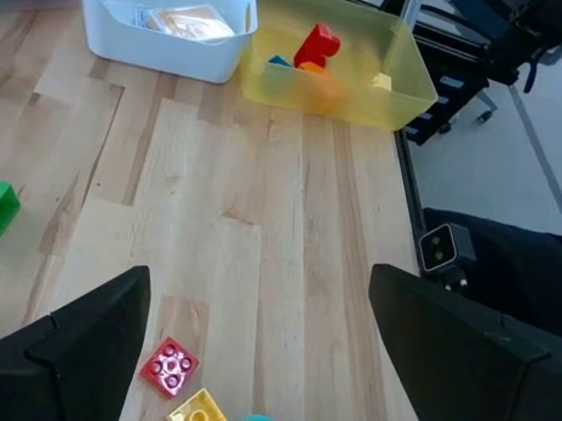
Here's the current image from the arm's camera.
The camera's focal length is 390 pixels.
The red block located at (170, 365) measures 1.2 in across.
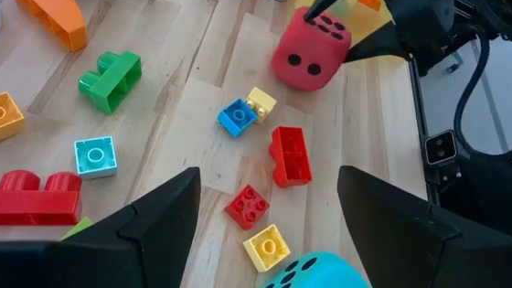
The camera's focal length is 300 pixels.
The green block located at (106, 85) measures 1.7 in across.
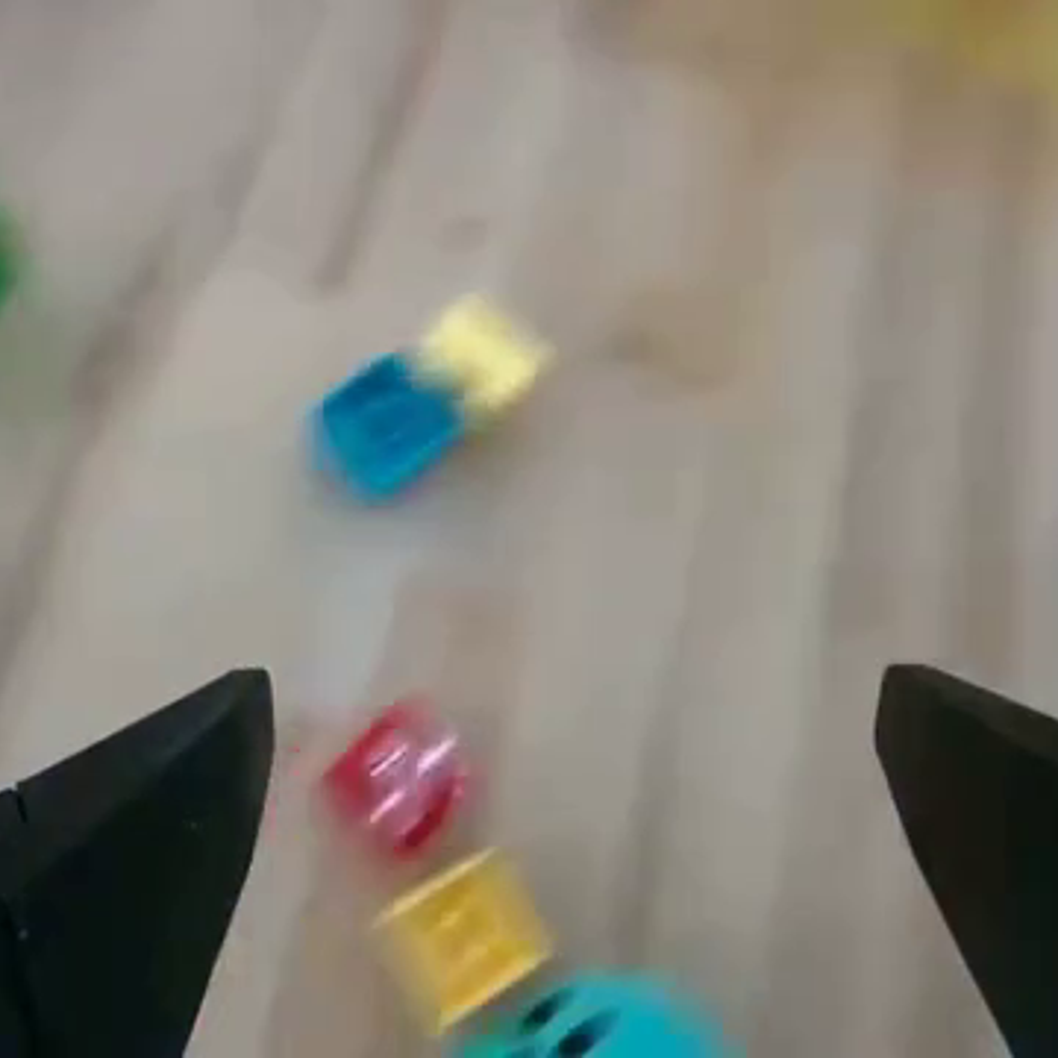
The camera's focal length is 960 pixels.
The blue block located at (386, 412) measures 1.4 in across.
